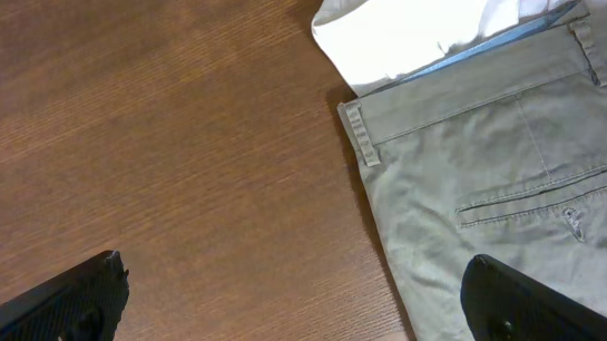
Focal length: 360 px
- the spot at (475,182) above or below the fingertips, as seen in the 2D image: above
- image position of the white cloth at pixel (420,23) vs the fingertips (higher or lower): higher
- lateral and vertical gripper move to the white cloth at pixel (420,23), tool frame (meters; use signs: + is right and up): (0.092, 0.038)
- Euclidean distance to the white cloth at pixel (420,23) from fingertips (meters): 0.231
